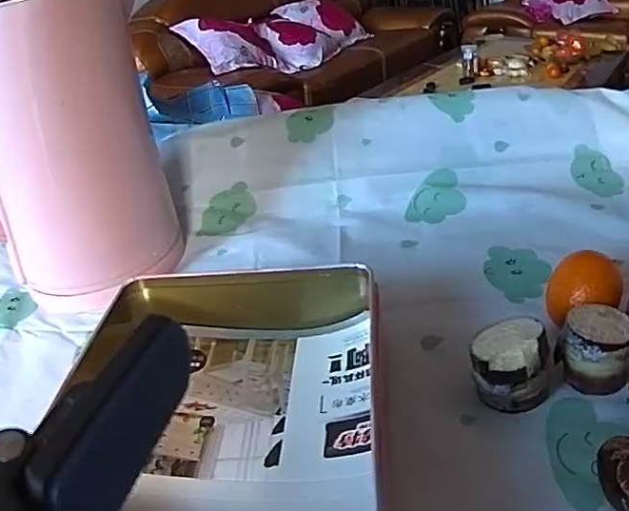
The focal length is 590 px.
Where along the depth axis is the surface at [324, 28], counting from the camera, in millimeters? 2903
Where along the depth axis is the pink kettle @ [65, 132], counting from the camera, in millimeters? 350
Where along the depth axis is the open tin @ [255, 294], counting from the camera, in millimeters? 337
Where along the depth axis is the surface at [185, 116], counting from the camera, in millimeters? 1532
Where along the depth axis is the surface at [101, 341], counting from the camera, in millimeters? 295
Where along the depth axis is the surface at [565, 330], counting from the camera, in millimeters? 261
